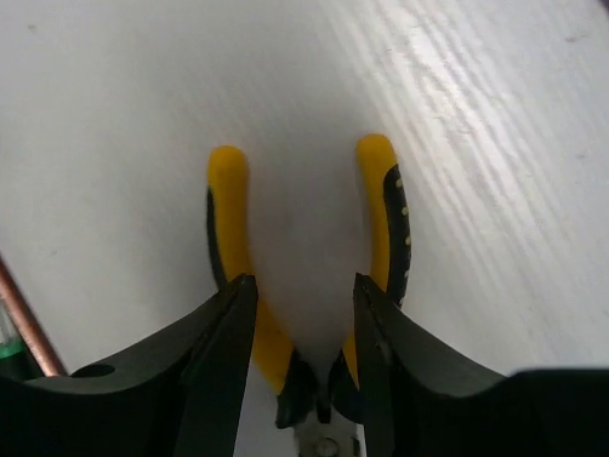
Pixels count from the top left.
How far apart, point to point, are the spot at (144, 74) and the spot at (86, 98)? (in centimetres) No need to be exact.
2 cm

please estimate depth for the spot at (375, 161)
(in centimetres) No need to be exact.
14 cm

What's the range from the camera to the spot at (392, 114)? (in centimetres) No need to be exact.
15 cm

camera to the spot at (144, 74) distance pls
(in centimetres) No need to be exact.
16 cm

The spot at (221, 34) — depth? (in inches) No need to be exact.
6 in

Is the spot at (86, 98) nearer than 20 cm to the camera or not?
yes

